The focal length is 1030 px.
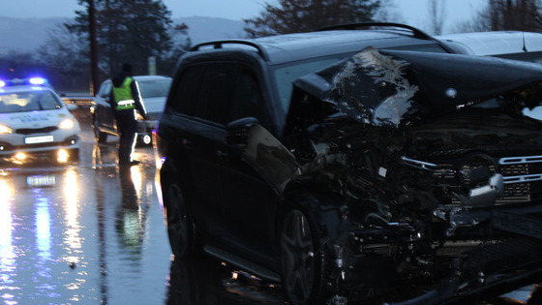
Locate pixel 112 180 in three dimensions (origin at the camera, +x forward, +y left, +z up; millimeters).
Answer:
(16033, 2453, -434)

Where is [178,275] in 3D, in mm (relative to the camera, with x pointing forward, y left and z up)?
(8337, 745, -991)

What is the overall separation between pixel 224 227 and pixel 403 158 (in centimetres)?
221

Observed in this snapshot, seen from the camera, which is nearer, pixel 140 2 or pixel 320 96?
pixel 320 96

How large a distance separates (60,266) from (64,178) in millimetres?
7823

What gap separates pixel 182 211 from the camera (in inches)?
350

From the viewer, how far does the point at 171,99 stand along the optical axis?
30.9 feet

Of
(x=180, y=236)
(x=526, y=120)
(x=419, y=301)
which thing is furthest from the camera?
(x=180, y=236)

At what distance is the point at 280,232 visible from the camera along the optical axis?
6877 millimetres

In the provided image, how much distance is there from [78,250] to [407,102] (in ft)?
14.6

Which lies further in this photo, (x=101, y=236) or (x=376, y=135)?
(x=101, y=236)

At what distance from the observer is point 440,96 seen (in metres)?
6.41

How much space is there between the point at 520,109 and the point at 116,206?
6829mm

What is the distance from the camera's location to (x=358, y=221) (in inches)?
245

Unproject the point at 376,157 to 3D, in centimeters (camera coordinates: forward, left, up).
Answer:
(629, -65, -3)

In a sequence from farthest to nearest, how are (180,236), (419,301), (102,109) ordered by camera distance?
(102,109)
(180,236)
(419,301)

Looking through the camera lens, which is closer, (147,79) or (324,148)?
(324,148)

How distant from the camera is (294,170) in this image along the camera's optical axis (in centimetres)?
667

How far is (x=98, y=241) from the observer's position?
1021 cm

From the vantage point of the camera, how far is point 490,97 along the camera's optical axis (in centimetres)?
652

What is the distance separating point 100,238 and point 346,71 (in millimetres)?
4529

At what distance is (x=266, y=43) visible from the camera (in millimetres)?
8060

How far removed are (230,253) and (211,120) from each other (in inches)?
42.7
